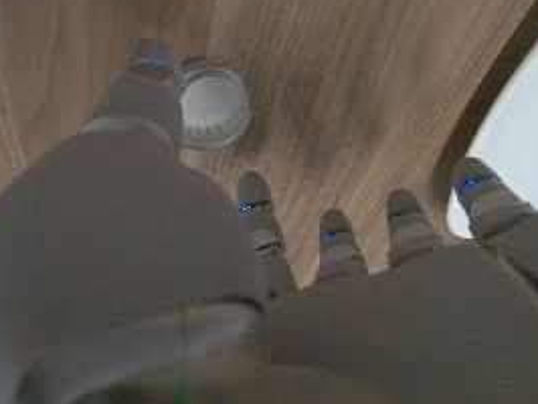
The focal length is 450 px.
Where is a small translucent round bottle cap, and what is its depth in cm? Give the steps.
Position in the image: (213, 99)
Edges: (216, 63), (216, 148)
Apparent span = 148 - 63 = 85 px
True span ≈ 3.8 cm
Distance = focal length * true span / apparent span = 450 * 3.8 / 85 = 20.1 cm
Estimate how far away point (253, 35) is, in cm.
18.4
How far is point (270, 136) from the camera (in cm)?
22.6
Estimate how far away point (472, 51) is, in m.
0.20
